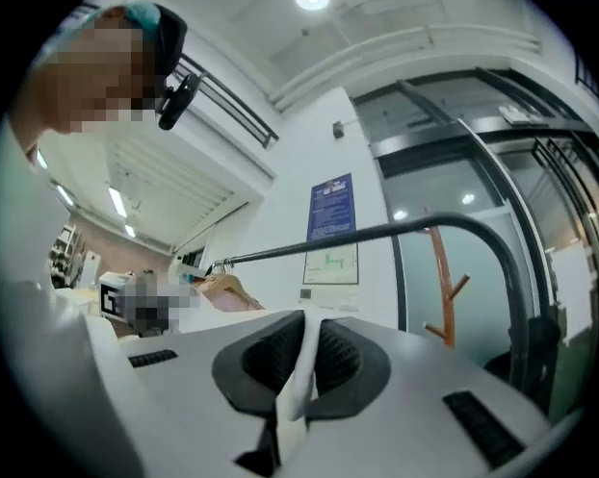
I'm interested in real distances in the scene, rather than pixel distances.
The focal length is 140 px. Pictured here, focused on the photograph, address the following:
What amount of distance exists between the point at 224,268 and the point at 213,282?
12.3 cm

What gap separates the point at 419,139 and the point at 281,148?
1631 mm

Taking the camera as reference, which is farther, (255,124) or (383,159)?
(255,124)

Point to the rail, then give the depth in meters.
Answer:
[379, 236], 0.233 meters

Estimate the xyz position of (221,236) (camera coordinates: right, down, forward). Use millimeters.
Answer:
(-1096, -39, 1912)

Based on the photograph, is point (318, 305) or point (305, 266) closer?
point (318, 305)

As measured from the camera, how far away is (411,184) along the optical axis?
0.964 m

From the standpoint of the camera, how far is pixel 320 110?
1.653 meters

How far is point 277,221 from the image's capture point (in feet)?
3.734

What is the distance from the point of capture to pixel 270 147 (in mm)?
2109

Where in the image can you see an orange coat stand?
[443, 298]

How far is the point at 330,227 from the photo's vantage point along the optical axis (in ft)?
2.579

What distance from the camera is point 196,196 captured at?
77.80 inches

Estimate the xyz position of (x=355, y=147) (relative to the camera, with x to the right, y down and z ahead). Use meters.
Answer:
(0.405, -0.670, 0.916)

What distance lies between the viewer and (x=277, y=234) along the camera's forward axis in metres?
1.072

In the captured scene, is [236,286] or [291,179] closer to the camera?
[236,286]

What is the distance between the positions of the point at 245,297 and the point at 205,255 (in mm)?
1999

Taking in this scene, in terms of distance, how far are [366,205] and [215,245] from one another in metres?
1.993

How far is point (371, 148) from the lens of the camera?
1146mm
